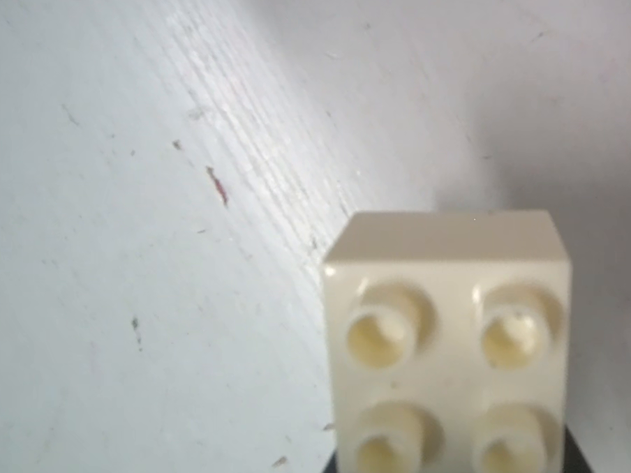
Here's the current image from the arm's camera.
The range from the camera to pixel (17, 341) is 6 in.
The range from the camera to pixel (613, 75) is 4 in.
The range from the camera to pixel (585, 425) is 5 in.
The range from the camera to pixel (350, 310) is 3 in.
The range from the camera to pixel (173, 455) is 6 in.
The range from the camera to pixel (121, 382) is 6 in.
